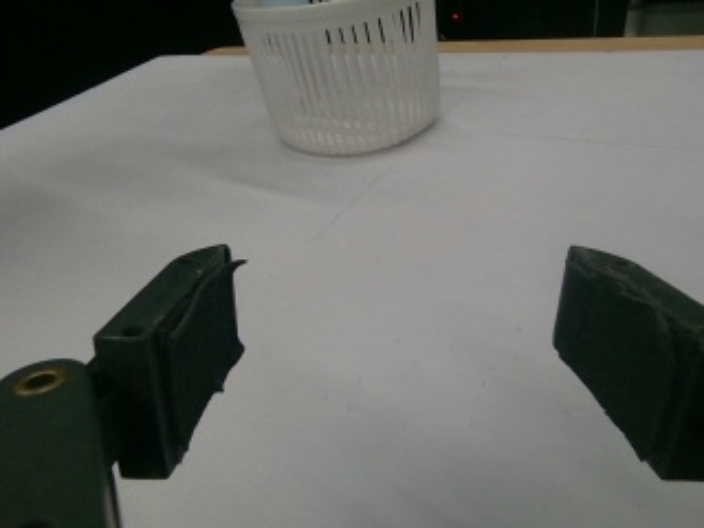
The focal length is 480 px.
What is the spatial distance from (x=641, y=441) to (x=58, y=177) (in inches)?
17.28

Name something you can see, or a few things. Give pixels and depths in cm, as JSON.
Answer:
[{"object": "basket", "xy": [348, 75], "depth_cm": 28.2}]

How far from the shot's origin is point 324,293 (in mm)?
216

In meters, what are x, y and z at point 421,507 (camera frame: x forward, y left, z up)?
(0.137, -0.020, -0.070)

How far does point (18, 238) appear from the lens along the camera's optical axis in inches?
12.59

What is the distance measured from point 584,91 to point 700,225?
0.532 ft

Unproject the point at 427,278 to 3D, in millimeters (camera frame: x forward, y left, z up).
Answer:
(210, -33, -6)

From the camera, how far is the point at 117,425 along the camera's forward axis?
0.07 meters

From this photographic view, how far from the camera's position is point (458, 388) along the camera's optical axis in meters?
0.16

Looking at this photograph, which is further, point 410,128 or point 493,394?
point 410,128

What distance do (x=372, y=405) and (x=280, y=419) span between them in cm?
3.3

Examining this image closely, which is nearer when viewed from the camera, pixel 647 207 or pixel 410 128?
pixel 647 207

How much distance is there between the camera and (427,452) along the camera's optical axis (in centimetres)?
14.9

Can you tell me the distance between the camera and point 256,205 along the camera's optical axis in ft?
0.95

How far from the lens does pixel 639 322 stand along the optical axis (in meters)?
0.07

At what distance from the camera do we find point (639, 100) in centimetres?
30.2

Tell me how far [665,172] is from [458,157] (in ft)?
0.35

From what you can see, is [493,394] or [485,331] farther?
[485,331]
